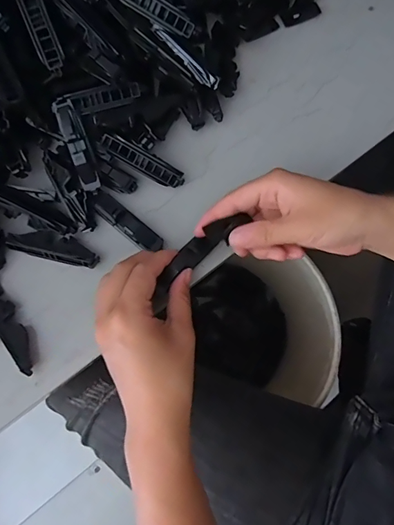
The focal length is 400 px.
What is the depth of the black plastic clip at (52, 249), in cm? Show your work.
Edge pixels: (5, 236), (99, 258)
Actual span ≈ 8.1 cm
Span in pixels = √((99 - 5)² + (258 - 236)²) = 97 px
Distance from the camera = focal length · actual span / span in pixels = 400 · 8.1 / 97 = 33.4 cm
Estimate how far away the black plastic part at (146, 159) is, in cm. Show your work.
Edge pixels: (101, 137), (182, 184)
Actual span ≈ 8.2 cm
Span in pixels = √((182 - 101)² + (184 - 137)²) = 94 px
Distance from the camera = focal length · actual span / span in pixels = 400 · 8.2 / 94 = 34.9 cm
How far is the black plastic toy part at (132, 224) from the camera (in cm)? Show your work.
Edge pixels: (92, 194), (158, 250)
Actual span ≈ 7.5 cm
Span in pixels = √((158 - 92)² + (250 - 194)²) = 87 px
Distance from the camera = focal length · actual span / span in pixels = 400 · 7.5 / 87 = 34.5 cm
